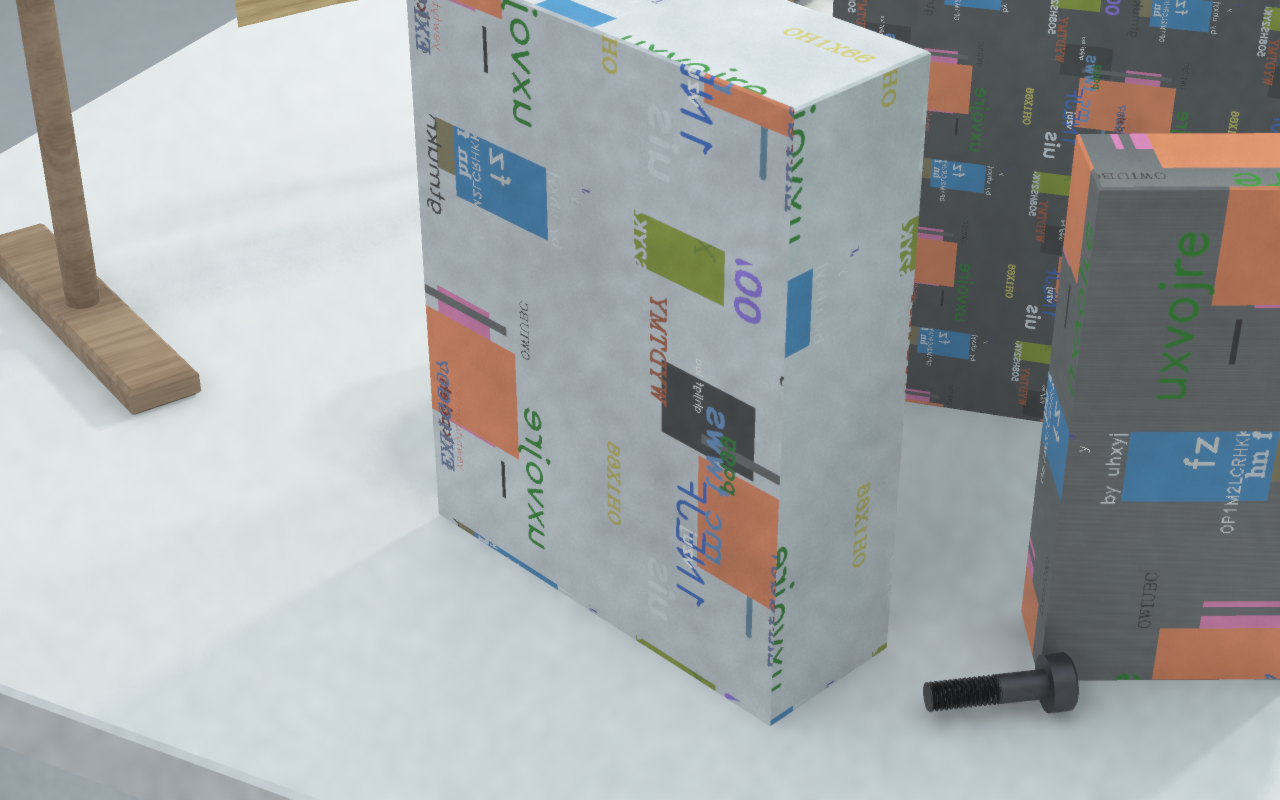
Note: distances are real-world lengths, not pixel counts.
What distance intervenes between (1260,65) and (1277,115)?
0.78 inches

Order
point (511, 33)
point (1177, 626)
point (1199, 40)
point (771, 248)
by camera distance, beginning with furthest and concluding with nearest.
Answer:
point (1199, 40), point (1177, 626), point (511, 33), point (771, 248)

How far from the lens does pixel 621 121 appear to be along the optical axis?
62.9 centimetres

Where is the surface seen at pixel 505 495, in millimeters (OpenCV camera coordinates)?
(-47, 33, 752)

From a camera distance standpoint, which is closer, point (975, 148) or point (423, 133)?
point (423, 133)

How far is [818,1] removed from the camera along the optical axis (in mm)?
1222

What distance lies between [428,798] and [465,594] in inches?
4.09

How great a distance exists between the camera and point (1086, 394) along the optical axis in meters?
0.649

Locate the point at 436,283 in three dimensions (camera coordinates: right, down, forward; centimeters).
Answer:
(-7.0, -4.0, 73.3)

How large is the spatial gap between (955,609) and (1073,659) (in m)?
0.052

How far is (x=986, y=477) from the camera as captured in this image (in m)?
0.811

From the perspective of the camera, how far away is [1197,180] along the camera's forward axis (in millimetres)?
617

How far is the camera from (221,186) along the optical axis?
102.2cm

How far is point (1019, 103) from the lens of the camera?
0.778m

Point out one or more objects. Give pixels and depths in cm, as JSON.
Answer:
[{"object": "bolt", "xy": [1011, 687], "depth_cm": 68.6}]

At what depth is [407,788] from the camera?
0.665 meters

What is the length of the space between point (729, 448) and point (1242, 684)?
0.197 meters

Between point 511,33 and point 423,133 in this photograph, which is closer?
point 511,33
